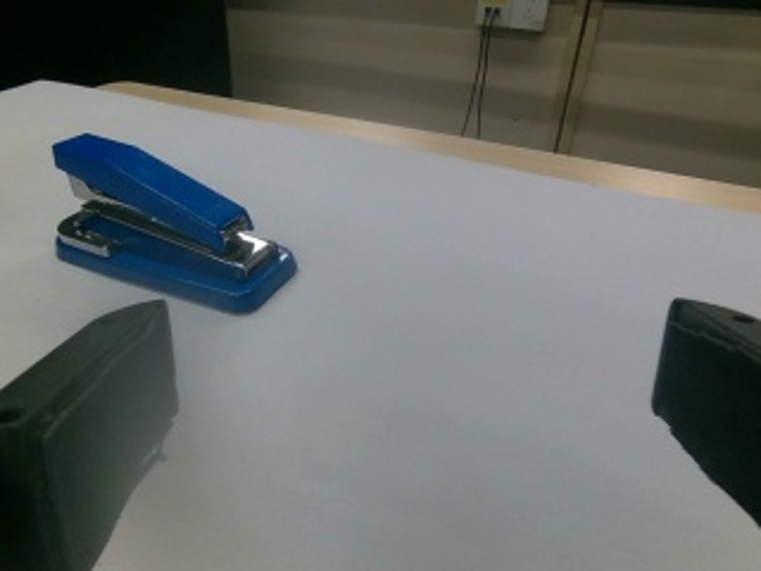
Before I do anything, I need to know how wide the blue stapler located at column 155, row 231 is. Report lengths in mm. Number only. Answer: 57
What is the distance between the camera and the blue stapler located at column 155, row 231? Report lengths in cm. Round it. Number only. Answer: 26
